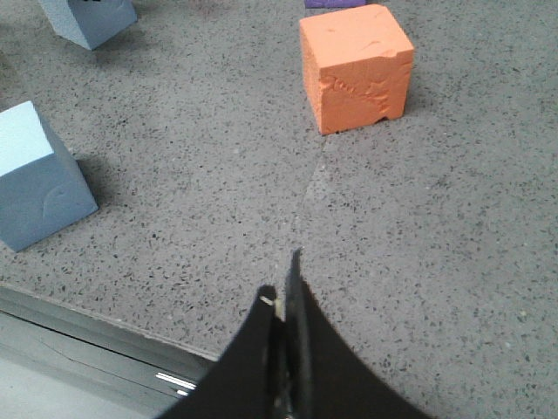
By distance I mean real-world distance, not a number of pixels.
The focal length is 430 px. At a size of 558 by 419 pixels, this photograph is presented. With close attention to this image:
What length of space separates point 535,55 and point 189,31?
0.307 meters

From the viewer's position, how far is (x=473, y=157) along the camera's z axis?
0.293 meters

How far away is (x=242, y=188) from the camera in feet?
0.979

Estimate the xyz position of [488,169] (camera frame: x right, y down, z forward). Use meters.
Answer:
(0.140, -0.020, 0.285)

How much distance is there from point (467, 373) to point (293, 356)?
16.4 centimetres

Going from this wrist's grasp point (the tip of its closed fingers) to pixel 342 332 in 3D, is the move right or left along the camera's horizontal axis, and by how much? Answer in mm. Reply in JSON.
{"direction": "right", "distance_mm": 32}

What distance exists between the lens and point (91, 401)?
959 millimetres

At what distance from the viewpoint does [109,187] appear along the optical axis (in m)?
0.312

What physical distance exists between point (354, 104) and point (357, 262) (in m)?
0.114

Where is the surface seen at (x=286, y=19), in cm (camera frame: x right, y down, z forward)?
(1.0, -17.4, 41.9)

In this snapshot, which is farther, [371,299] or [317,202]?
[317,202]

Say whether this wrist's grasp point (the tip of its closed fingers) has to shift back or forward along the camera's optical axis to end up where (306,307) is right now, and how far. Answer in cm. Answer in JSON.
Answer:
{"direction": "back", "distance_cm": 1.9}

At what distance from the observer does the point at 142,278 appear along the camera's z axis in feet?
0.865

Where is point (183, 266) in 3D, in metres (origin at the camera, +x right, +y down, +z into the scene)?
(-0.057, 0.042, 0.266)

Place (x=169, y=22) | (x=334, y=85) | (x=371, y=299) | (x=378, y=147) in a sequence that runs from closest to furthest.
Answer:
(x=371, y=299)
(x=334, y=85)
(x=378, y=147)
(x=169, y=22)

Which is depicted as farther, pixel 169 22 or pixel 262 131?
pixel 169 22

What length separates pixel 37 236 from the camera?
0.937 ft

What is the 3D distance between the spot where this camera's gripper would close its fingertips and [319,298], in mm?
132

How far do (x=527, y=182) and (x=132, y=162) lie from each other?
27.2cm

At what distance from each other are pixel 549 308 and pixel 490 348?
0.041 metres

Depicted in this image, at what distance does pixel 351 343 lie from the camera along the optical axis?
0.747 ft

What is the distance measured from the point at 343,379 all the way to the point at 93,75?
0.399 metres

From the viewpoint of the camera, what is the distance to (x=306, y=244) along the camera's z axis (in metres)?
0.266

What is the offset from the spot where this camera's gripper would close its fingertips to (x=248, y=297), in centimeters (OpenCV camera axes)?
(-1.9, 2.5, 13.2)

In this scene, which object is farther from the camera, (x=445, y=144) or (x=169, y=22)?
(x=169, y=22)

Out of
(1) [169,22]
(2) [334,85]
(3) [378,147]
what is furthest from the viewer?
(1) [169,22]

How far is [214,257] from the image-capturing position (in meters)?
0.267
